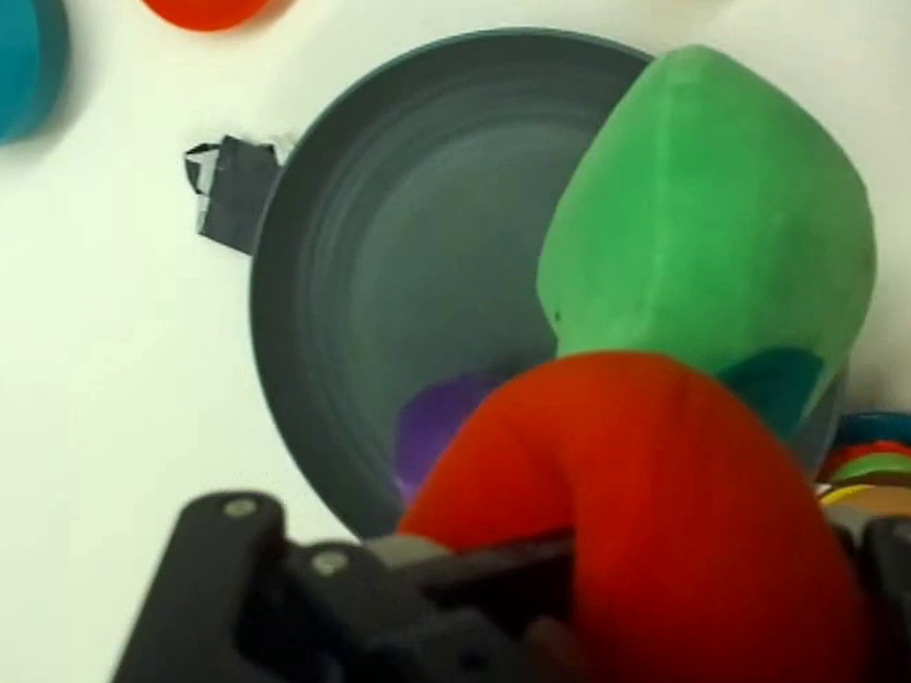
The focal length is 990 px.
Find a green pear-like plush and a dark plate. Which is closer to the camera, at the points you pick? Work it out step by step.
Green pear-like plush: at (708, 263), depth ≈ 17.4 cm
Dark plate: at (426, 173), depth ≈ 42.9 cm
Comparison: 17.4 < 42.9
Closer to the camera: green pear-like plush
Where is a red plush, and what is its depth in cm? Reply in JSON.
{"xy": [612, 449], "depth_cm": 13.4}
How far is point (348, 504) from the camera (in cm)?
46.3
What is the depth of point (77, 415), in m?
0.547
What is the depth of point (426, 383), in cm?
45.7
